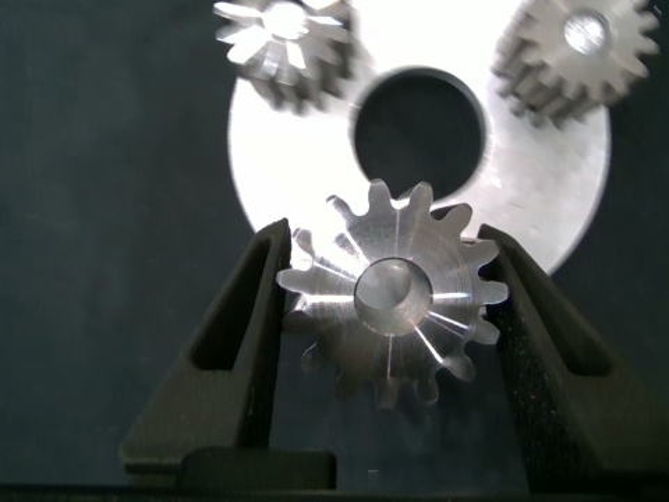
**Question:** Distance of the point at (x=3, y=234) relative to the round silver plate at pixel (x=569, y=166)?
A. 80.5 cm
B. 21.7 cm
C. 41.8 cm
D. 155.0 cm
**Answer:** B

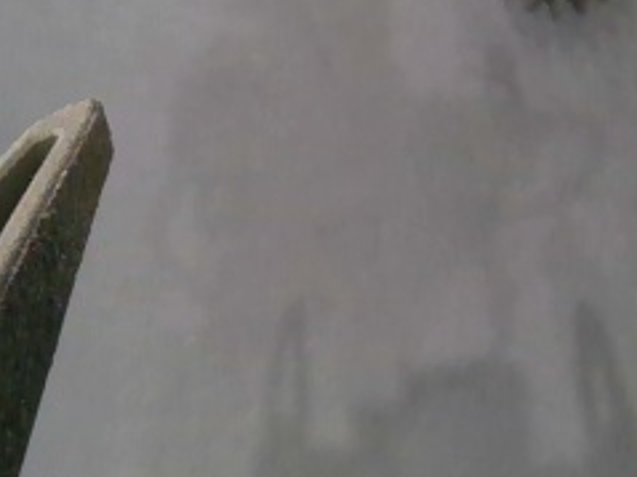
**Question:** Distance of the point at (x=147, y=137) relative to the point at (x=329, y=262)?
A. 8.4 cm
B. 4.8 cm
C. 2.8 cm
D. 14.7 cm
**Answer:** A

